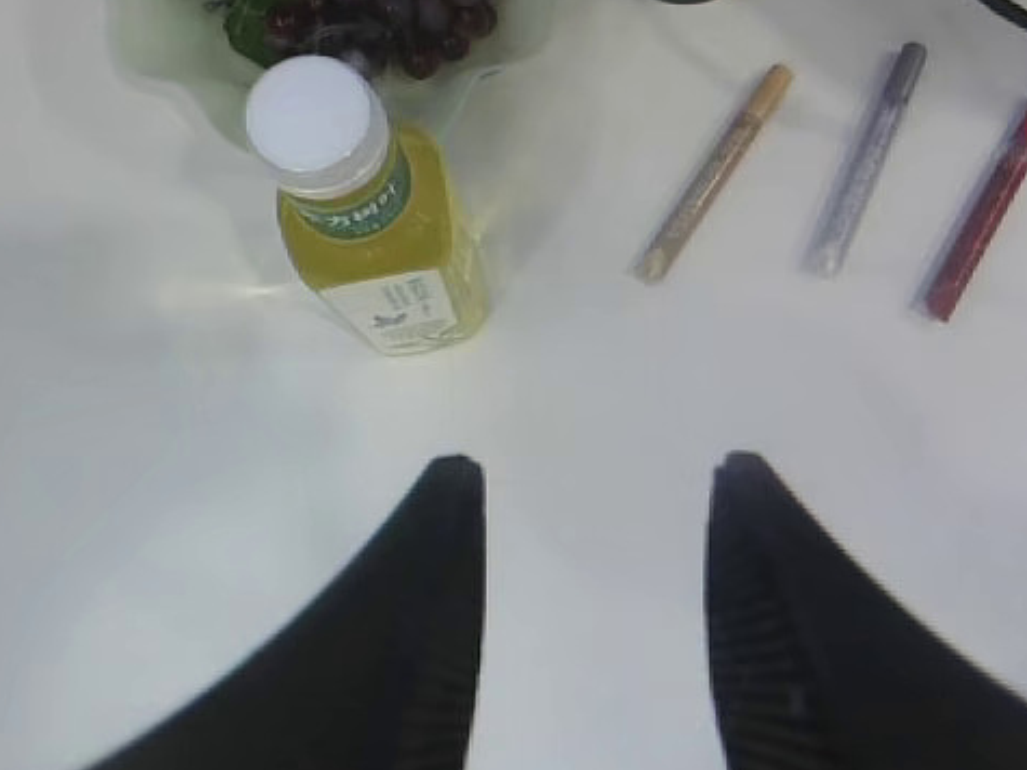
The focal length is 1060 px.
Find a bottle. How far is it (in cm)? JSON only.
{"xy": [375, 239], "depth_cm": 36.1}
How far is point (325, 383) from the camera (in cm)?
49.3
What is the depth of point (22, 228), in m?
0.519
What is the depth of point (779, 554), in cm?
9.4
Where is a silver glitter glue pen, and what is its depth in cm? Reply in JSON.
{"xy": [861, 174], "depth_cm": 51.2}
